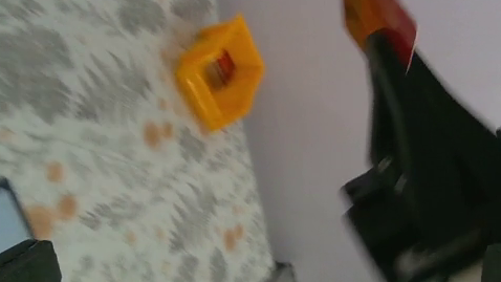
the red credit card at (376, 12) camera depth: 0.19 meters
tool-frame planar gripper move to the red credit card at (376, 12): Right: 0.04 meters; up: 0.03 meters
